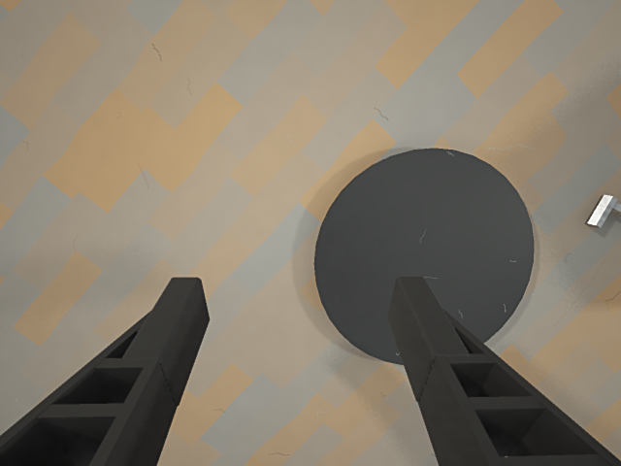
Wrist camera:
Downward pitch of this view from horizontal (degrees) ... 80
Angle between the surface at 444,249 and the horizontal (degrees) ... 0
